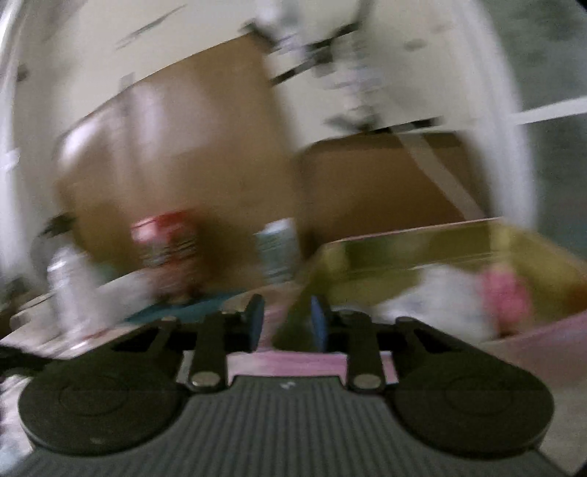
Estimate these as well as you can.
range the spot at (x=460, y=230) to the white packet at pixel (x=440, y=294) (cm) = 17.2
camera range gap the white packet at pixel (x=440, y=294) over the spot at (x=145, y=402) (cm) = 20.6
camera range to the spot at (x=496, y=208) (cm) = 42.5
closest to lens, the spot at (x=173, y=28) or the spot at (x=97, y=229) = spot at (x=173, y=28)
